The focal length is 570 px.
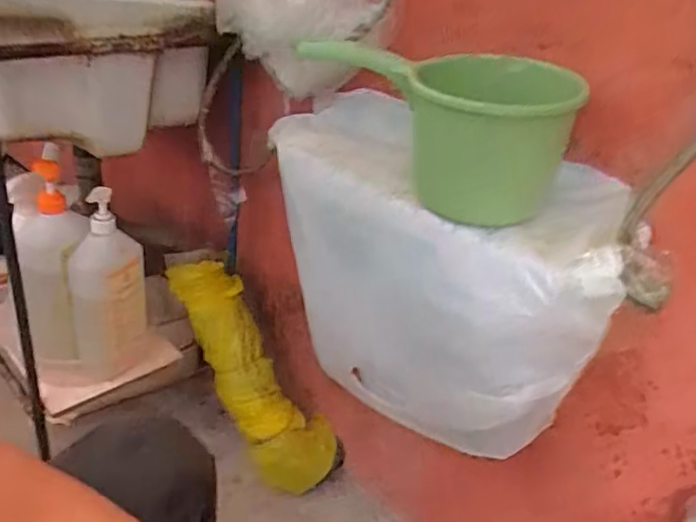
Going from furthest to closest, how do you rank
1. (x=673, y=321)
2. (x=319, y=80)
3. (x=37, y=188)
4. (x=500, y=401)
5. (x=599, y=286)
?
(x=37, y=188), (x=319, y=80), (x=500, y=401), (x=673, y=321), (x=599, y=286)

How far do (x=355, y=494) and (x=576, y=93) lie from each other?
2.353 ft

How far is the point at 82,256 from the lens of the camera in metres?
0.75

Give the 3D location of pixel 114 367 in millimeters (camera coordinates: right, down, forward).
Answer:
(-332, 152, 808)

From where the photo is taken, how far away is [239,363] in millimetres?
901

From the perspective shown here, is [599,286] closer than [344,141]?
Yes

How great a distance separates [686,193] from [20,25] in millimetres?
675

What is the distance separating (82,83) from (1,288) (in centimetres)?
40.9

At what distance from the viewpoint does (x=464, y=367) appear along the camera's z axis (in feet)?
1.86

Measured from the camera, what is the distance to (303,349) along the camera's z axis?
37.82 inches

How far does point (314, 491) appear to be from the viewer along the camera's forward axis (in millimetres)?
946

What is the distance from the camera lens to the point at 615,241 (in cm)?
46.1

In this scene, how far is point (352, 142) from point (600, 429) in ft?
1.36

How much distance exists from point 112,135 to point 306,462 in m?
0.57

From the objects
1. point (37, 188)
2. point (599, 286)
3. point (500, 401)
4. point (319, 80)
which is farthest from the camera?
point (37, 188)

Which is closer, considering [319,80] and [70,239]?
[319,80]

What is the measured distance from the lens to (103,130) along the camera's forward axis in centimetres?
74.1

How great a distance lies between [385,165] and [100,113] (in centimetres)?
38.9

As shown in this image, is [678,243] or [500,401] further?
[500,401]

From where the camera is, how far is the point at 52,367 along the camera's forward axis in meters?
0.79

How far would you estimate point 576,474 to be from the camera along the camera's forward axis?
26.97 inches

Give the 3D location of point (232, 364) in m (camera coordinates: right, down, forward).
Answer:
(-0.183, 0.165, 0.905)

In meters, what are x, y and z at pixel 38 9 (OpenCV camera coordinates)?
(-0.367, -0.298, 0.674)
